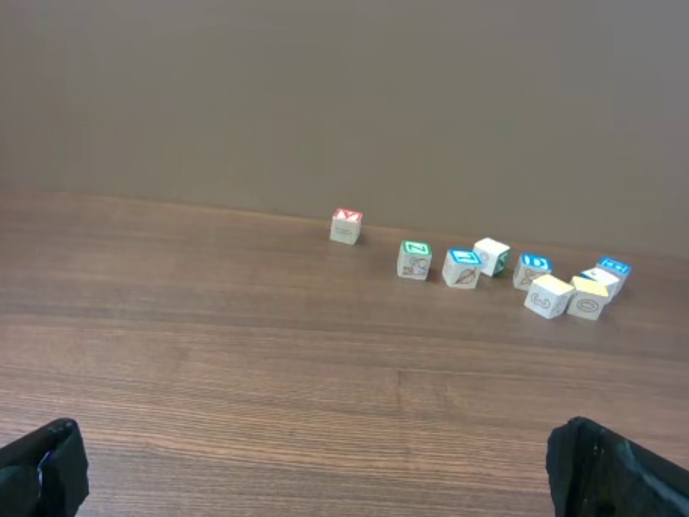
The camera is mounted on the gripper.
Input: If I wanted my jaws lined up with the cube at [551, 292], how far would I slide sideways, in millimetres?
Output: Probably 218mm to the right.
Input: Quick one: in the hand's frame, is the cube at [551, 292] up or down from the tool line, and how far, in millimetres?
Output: Move the gripper 154mm down.
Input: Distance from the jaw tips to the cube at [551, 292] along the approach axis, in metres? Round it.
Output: About 0.35m along the axis.
